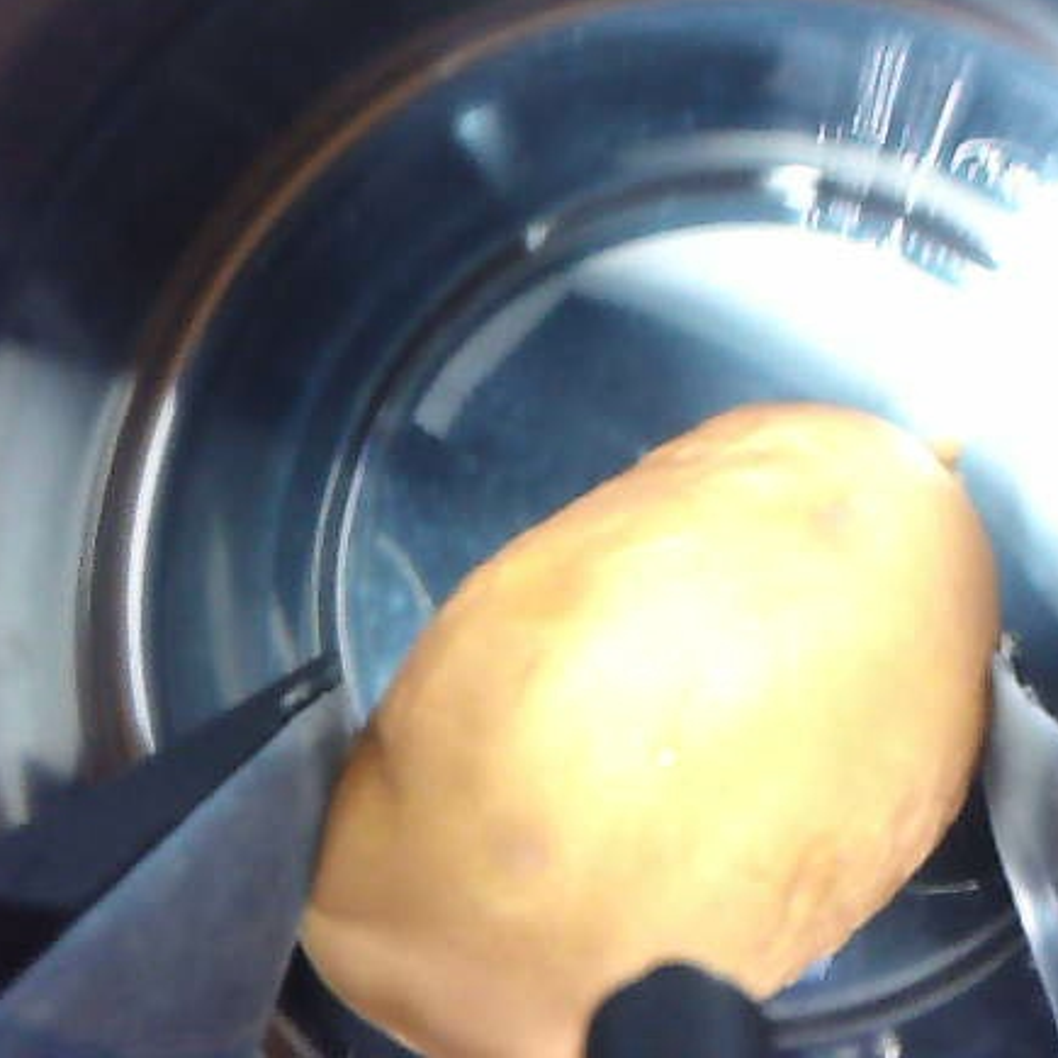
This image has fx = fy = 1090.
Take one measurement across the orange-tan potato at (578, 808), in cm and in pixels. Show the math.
Physical size ≈ 8.8 cm
Endpoints: (319, 973), (988, 548)
Apparent size = √((988 − 319)² + (973 − 548)²) = 793 px
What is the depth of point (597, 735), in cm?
10.2
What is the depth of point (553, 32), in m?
0.152
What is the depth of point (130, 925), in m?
0.086
